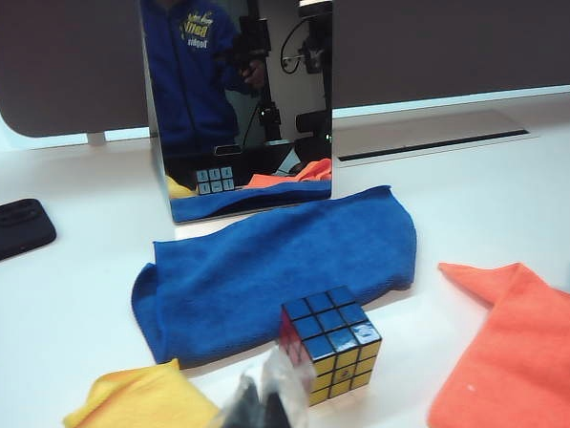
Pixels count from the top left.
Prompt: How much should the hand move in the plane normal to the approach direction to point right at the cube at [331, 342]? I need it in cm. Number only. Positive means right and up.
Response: (+2.9, -13.9)

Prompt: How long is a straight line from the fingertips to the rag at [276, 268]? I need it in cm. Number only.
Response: 33.9

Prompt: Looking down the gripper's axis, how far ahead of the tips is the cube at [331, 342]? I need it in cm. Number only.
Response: 16.6

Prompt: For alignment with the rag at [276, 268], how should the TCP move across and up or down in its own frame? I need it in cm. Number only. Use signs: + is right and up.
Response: (-2.0, -16.4)

